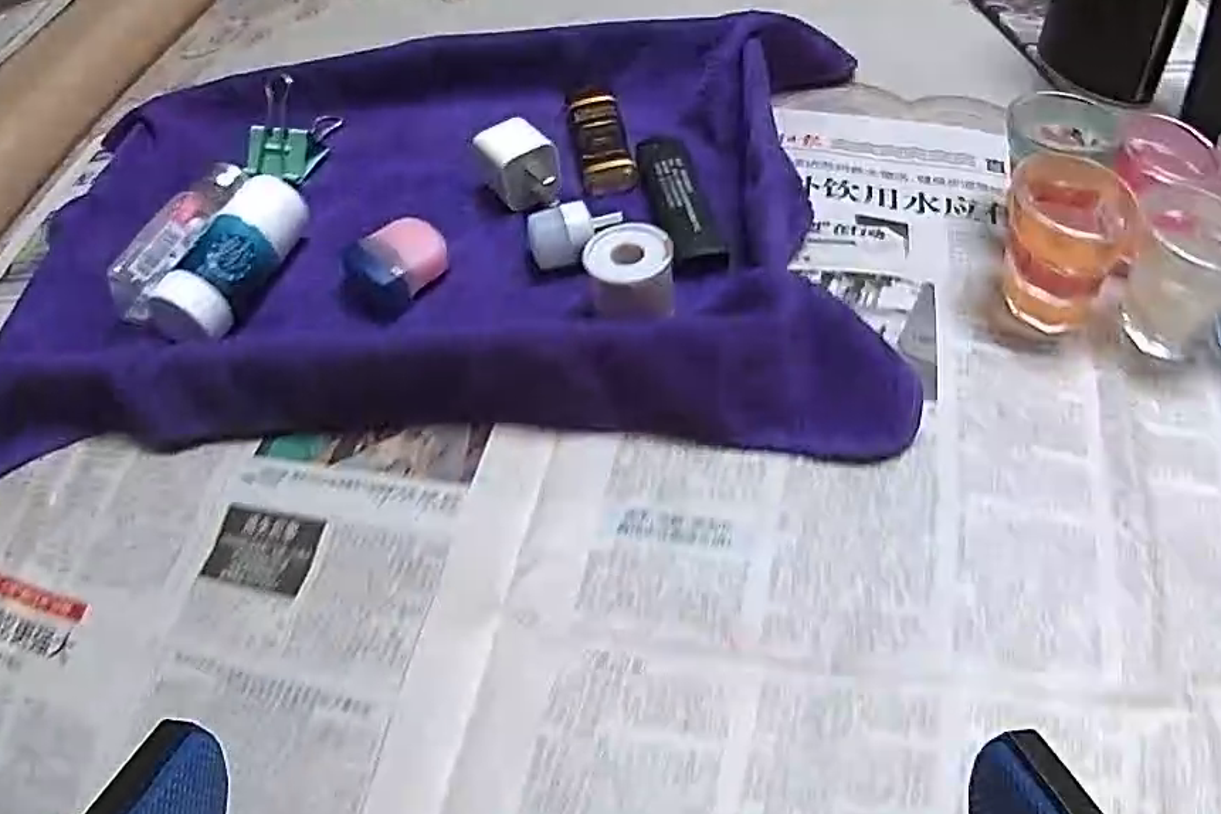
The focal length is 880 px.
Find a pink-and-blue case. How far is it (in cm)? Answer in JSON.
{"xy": [396, 267], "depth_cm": 31.6}
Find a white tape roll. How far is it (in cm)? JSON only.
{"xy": [633, 270], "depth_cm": 28.3}
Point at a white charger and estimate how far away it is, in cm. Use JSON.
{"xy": [514, 160], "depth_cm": 33.2}
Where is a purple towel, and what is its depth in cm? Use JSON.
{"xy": [427, 366], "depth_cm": 27.7}
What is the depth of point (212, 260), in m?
0.317
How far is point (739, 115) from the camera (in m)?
0.345
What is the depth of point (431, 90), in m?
0.405
